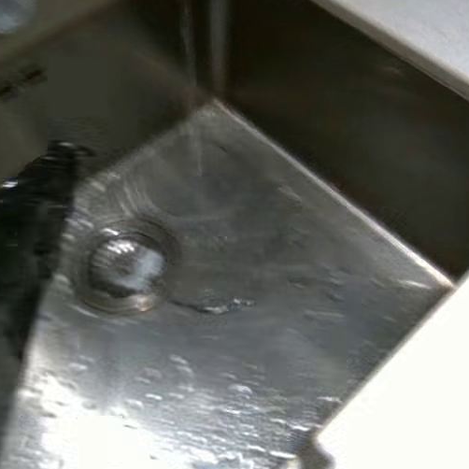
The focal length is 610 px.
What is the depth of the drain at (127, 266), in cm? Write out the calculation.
Physical span ≈ 9.3 cm
Edges: (83, 252), (166, 279)
Apparent span = sqrt((166 - 83)^2 + (279 - 252)^2) = 87 px
Distance = focal length * physical span / apparent span = 610 * 9.3 / 87 = 65.2 cm
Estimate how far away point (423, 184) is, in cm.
58.5
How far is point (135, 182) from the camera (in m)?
0.692
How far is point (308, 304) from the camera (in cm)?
61.7
